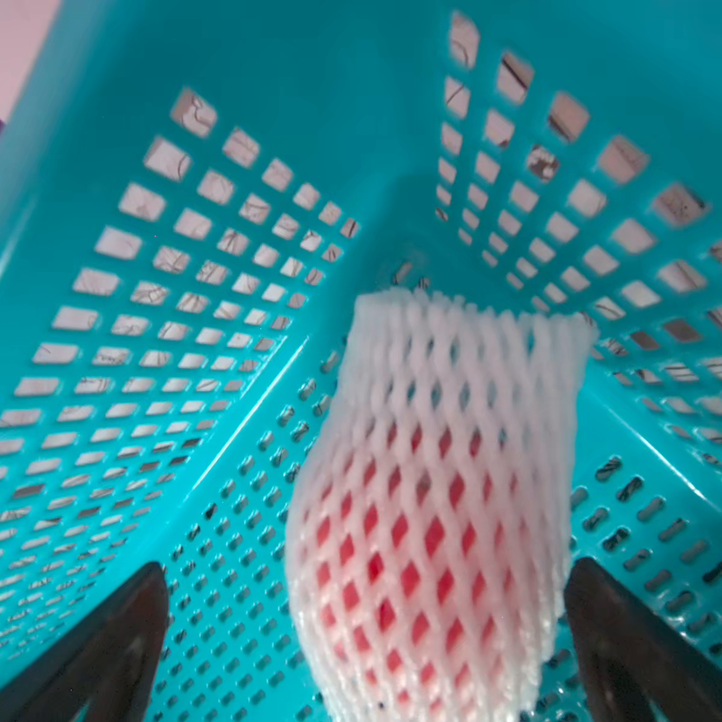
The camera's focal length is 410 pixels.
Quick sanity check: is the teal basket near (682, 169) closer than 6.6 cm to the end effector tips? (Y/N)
N
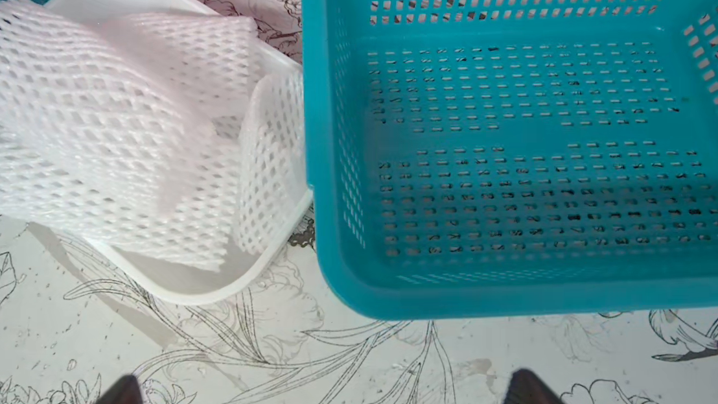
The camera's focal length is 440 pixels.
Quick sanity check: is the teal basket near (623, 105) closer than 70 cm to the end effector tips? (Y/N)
Y
